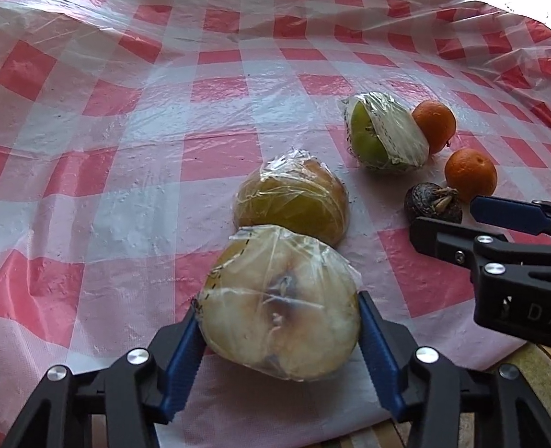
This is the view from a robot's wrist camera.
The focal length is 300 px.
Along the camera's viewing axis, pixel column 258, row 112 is twenty-four centimetres out.
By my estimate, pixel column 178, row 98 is twenty-six centimetres from the camera.
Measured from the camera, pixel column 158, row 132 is twenty-two centimetres away.
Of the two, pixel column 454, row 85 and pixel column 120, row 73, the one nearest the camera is pixel column 120, row 73.
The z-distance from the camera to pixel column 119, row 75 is twenty-seven centimetres.
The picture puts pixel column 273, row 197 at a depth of fourteen centimetres.
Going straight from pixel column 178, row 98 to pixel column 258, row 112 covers nine centimetres.
